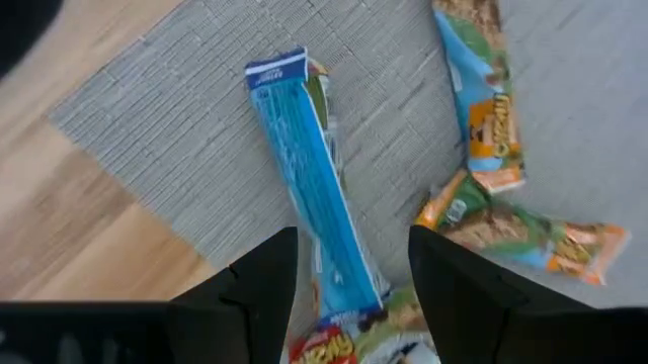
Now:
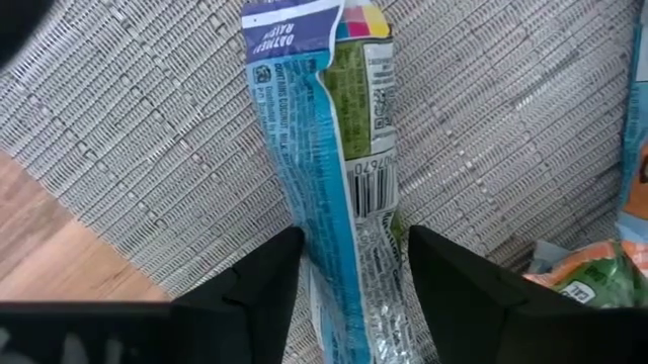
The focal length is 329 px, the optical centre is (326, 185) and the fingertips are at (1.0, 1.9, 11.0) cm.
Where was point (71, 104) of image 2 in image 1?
[141, 125]
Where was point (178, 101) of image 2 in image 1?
[209, 119]
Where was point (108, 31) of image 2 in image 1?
[168, 81]
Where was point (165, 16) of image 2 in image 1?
[202, 72]
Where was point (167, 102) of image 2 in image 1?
[202, 120]
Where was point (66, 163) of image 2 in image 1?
[134, 162]
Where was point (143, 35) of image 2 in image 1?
[188, 83]
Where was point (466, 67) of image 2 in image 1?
[370, 90]
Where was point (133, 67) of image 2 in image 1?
[181, 100]
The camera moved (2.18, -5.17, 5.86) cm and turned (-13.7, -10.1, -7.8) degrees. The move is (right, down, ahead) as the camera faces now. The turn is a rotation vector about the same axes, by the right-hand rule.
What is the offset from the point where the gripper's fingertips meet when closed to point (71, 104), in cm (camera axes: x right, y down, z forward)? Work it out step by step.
Same point in image 1: (141, 125)
Lens distortion: small
Without the rotation = (141, 125) rotated by (13.7, 10.1, 7.8) degrees = (215, 25)
Shift in x = 215 - 71 = 144 px
Pixels from centre = 215 - 326 = -111 px
Depth = (focal length × move right - pixels from centre × move ahead) / shift = (329 × 2.18 - (-111) × 5.86) / 144 = (717.22 - (-650.46)) / 144 = 1367.68 / 144 = 9.5 cm
Right of the camera = (x - centre x) × depth / focal length = (71 - 326) × 9.5 / 329 = -7.4 cm
Down from the camera = (y - centre y) × depth / focal length = (104 - 185) × 9.5 / 329 = -2.3 cm
Offset = (right, down, depth) - fingertips = (-7.4, -2.3, 9.5) - (1.0, 1.9, 11.0) = (-8.4, -4.2, -1.5) cm
Would the fingertips close on that exact spot? no
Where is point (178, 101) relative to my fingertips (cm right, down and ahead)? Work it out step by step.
Same point in image 1: (209, 119)
Lens distortion: small
Without the rotation = (209, 119) rotated by (13.7, 10.1, 7.8) degrees = (280, 24)
Shift in x = 280 - 178 = 102 px
Pixels from centre = 280 - 326 = -46 px
Depth = (focal length × move right - pixels from centre × move ahead) / shift = (329 × 2.18 - (-46) × 5.86) / 102 = (717.22 - (-269.56)) / 102 = 986.78 / 102 = 9.7 cm
Right of the camera = (x - centre x) × depth / focal length = (178 - 326) × 9.7 / 329 = -4.4 cm
Down from the camera = (y - centre y) × depth / focal length = (101 - 185) × 9.7 / 329 = -2.5 cm
Offset = (right, down, depth) - fingertips = (-4.4, -2.5, 9.7) - (1.0, 1.9, 11.0) = (-5.4, -4.4, -1.3) cm
Would the fingertips close on that exact spot? no
